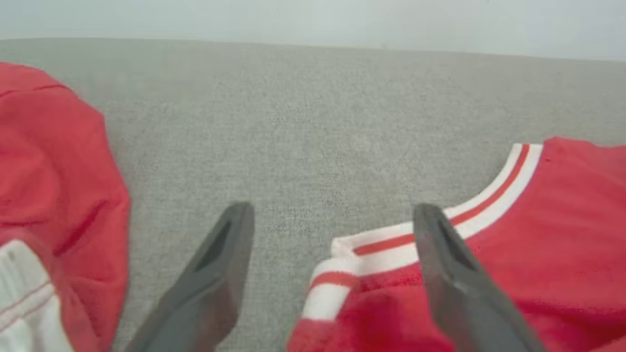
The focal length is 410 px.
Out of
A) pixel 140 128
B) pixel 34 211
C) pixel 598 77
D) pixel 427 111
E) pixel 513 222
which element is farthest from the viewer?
pixel 598 77

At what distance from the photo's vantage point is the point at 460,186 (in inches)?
8.20

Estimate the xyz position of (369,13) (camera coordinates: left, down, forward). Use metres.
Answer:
(-0.070, -0.199, 0.508)

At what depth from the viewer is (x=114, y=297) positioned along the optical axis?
149 mm

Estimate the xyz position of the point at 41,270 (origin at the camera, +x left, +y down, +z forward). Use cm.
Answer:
(7.5, 2.6, 11.0)

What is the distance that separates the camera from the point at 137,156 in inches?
8.49

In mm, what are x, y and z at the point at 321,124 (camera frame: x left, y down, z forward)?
(-5, -31, 244)

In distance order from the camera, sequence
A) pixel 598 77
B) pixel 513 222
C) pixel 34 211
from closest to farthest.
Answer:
pixel 34 211 → pixel 513 222 → pixel 598 77

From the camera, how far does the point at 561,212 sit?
0.611 ft

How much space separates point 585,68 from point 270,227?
32.5cm

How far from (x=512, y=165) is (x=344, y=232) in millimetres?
104

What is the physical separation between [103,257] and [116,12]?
43.0 centimetres

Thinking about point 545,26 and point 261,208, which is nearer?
point 261,208

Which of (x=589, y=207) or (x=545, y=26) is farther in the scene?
(x=545, y=26)

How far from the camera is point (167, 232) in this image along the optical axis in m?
0.18

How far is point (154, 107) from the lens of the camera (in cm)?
25.1

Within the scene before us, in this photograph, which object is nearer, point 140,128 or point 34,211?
point 34,211

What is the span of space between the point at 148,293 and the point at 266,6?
1.387 ft

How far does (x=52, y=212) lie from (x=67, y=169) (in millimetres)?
21

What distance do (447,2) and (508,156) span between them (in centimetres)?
34.3

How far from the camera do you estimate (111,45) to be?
326mm

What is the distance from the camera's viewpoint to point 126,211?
18.1 cm

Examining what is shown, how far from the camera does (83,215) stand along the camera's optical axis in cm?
16.8
